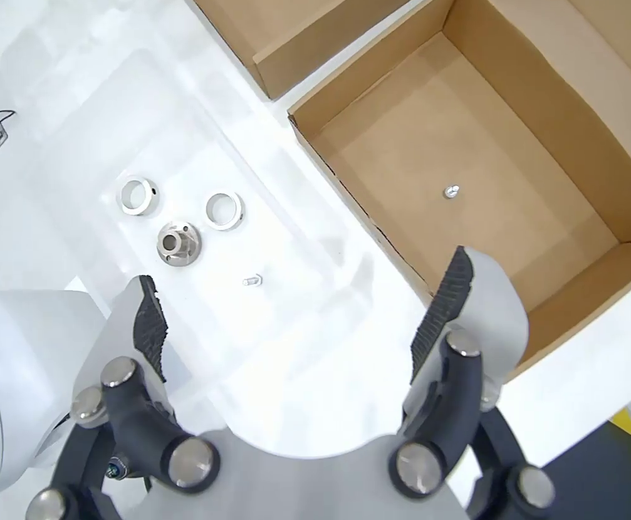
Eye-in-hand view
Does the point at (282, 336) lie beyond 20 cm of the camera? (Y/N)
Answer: Y.
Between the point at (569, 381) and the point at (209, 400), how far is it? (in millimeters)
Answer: 413 mm.
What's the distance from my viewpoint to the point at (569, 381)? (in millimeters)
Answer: 314 mm.
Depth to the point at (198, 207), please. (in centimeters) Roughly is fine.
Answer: 36 cm.
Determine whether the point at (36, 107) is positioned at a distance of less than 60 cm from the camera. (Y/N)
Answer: Y.
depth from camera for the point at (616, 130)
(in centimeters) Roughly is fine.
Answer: 25 cm.
